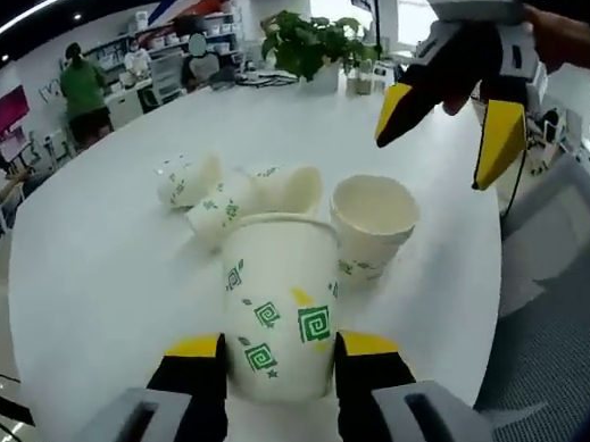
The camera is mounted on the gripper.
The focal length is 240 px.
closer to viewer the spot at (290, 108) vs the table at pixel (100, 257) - The table at pixel (100, 257).
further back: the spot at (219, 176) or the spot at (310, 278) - The spot at (219, 176).
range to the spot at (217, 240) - 25.9 centimeters.
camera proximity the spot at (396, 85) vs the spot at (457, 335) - The spot at (396, 85).
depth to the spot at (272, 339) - 8.9 centimeters.
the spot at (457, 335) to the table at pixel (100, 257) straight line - 47.3 centimeters.
